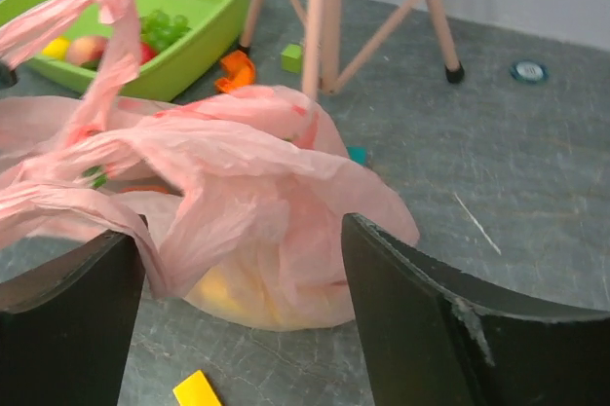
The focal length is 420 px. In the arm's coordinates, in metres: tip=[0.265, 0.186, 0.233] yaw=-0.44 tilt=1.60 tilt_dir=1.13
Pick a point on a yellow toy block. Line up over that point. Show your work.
Yellow toy block: pixel (197, 388)
Where the gripper would land: (286, 387)
Error right in the image ≈ -0.065 m
Error up in the image ≈ -0.002 m
Image right, in the arm's axes = (cos(yaw), sin(yaw)) = (cos(-0.44), sin(-0.44)) = (0.905, -0.426)
Image up, in the arm's axes = (-sin(yaw), cos(yaw)) = (0.426, 0.905)
Move = error right * image right + error up * image up = -0.065 * (0.905, -0.426) + (-0.002) * (0.426, 0.905) = (-0.060, 0.026) m
Target = tip + move = (0.265, 0.186) + (-0.060, 0.026) = (0.205, 0.212) m
Distance to move = sqrt((-0.060)^2 + 0.026^2) = 0.065 m
Lined up before moving (within 0.02 m)? 0.065 >= 0.02, so no
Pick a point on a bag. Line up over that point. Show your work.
Bag: pixel (228, 166)
Where the gripper would land: (286, 387)
Error right in the image ≈ -0.007 m
Error up in the image ≈ 0.030 m
Image right, in the arm's axes = (cos(yaw), sin(yaw)) = (cos(-0.44), sin(-0.44)) = (0.905, -0.426)
Image up, in the arm's axes = (-sin(yaw), cos(yaw)) = (0.426, 0.905)
Move = error right * image right + error up * image up = -0.007 * (0.905, -0.426) + 0.030 * (0.426, 0.905) = (0.006, 0.030) m
Target = tip + move = (0.265, 0.186) + (0.006, 0.030) = (0.271, 0.216) m
Distance to move = sqrt(0.006^2 + 0.030^2) = 0.031 m
Lined up before moving (within 0.02 m)? 0.031 >= 0.02, so no
